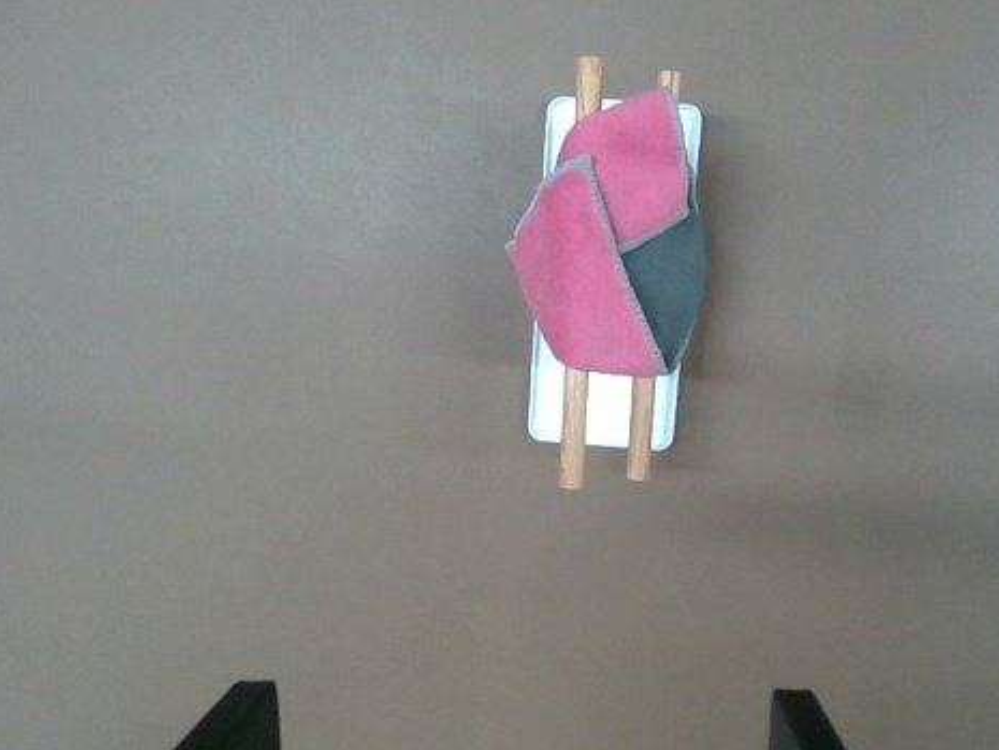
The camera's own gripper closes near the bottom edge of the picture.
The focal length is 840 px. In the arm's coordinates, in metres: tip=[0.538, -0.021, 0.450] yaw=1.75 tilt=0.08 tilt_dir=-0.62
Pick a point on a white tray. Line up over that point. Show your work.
White tray: at (604, 426)
Where the gripper would land: (602, 419)
Error right in the picture ≈ 0.001 m
Error up in the picture ≈ -0.005 m
Picture right, in the arm's axes = (cos(yaw), sin(yaw)) = (cos(1.75), sin(1.75)) = (-0.178, 0.984)
Picture up, in the arm's axes = (-sin(yaw), cos(yaw)) = (-0.984, -0.178)
Move = error right × picture right + error up × picture up = 0.001 × (-0.178, 0.984) + (-0.005) × (-0.984, -0.178) = (0.005, 0.002) m
Target = tip + move = (0.538, -0.021) + (0.005, 0.002) = (0.543, -0.019) m
Distance to move = √(0.005² + 0.002²) = 0.005 m
Lined up before moving (within 0.02 m)? 0.005 < 0.02, so yes
